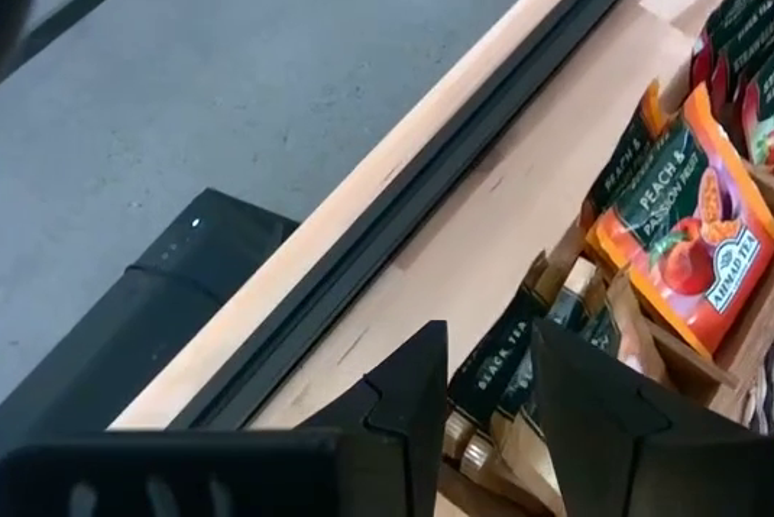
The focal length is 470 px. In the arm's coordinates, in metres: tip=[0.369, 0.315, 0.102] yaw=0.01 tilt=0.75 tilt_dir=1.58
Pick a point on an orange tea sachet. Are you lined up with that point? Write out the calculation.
Orange tea sachet: pixel (689, 229)
Where the gripper would land if lowered straight down: (486, 363)
Offset right in the picture: about 0.071 m
Offset up in the picture: about 0.046 m
Picture right, in the arm's axes = (cos(yaw), sin(yaw)) = (cos(0.01), sin(0.01)) = (1.000, 0.010)
Picture up, in the arm's axes = (-sin(yaw), cos(yaw)) = (-0.010, 1.000)
Move = offset right * picture right + offset up * picture up = 0.071 * (1.000, 0.010) + 0.046 * (-0.010, 1.000) = (0.071, 0.047) m
Goal = tip + move = (0.369, 0.315) + (0.071, 0.047) = (0.440, 0.362) m
Distance to move = sqrt(0.071^2 + 0.047^2) = 0.085 m
Lined up (within 0.02 m)? 0.085 >= 0.02, so no
